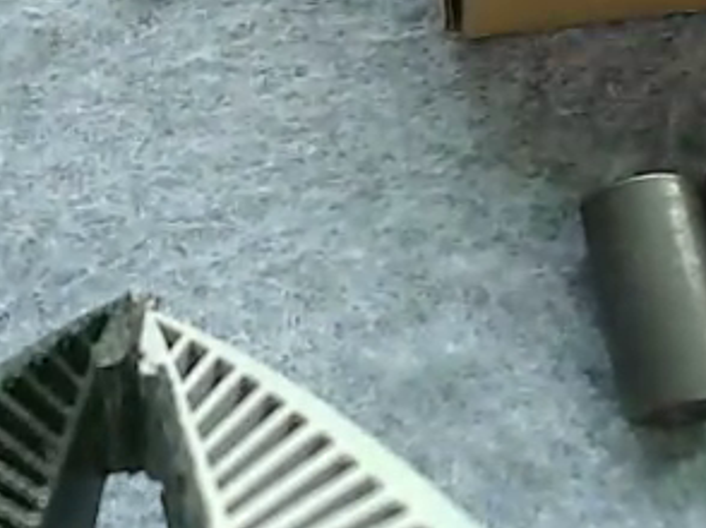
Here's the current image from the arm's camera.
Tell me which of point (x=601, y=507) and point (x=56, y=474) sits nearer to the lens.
point (x=56, y=474)
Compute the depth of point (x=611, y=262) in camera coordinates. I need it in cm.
around 16.8cm
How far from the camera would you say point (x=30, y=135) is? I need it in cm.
around 20.0cm
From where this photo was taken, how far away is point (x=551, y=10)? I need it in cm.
around 18.9cm
